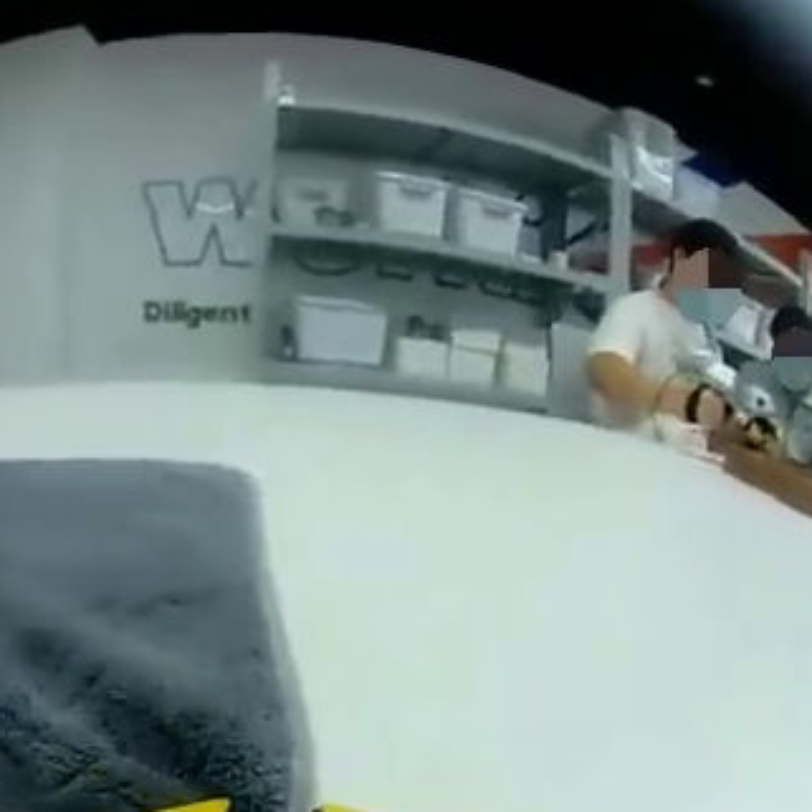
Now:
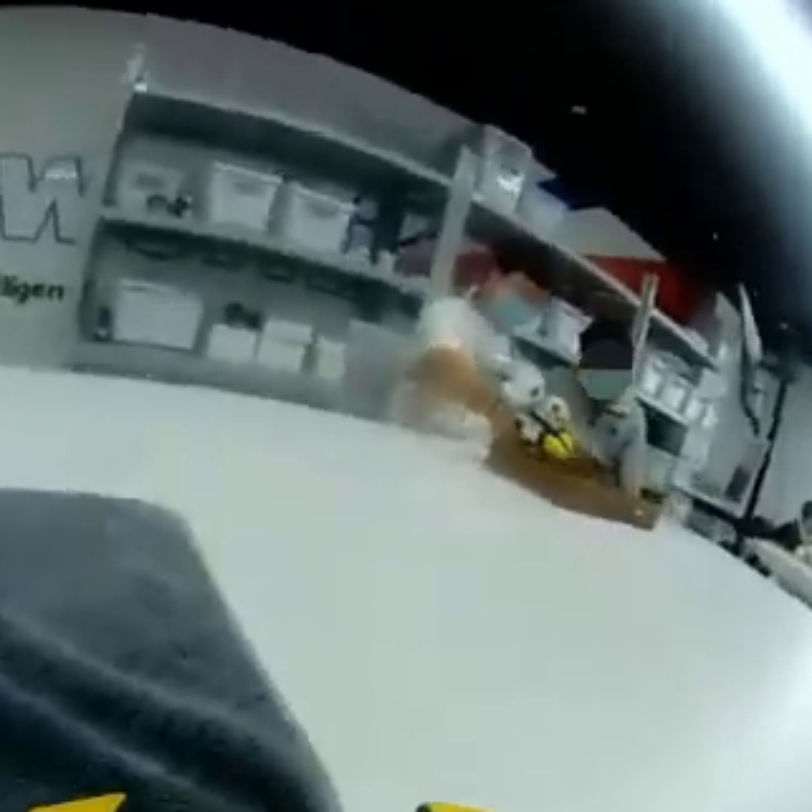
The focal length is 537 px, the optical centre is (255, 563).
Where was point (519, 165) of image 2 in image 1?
[666, 147]
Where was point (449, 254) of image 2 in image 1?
[623, 247]
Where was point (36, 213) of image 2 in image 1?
[197, 237]
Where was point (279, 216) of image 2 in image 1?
[452, 220]
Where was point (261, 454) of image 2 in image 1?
[556, 470]
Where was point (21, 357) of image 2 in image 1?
[201, 383]
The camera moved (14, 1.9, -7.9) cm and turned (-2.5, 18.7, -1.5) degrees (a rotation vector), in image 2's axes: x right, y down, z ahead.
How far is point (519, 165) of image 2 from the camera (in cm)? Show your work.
Match in image 1: (666, 147)
Lens distortion: too large to triangulate
Depth by eye ~ 191.9 cm
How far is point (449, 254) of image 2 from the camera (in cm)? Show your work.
Match in image 1: (623, 247)
Lens distortion: too large to triangulate
Depth by eye ~ 203.0 cm
